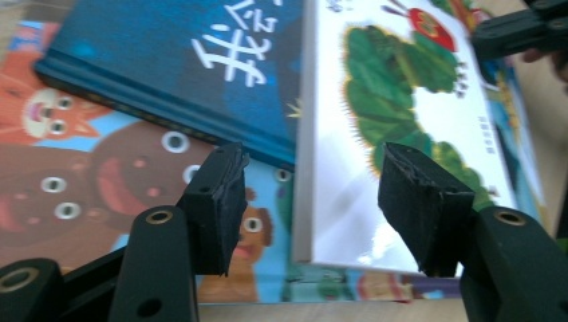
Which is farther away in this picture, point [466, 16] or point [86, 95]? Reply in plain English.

Of the pair point [466, 16] and point [86, 95], the one farther out is point [466, 16].

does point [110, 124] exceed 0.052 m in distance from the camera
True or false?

True

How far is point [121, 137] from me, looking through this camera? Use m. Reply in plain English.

The camera sees point [121, 137] at a depth of 0.108 m.

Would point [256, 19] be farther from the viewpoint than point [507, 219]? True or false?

True

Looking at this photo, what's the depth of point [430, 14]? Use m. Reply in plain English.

The distance between the camera and point [430, 14] comes out to 0.200 m.

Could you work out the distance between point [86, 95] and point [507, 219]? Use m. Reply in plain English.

The Euclidean distance from point [86, 95] to point [507, 219] measures 0.135 m.

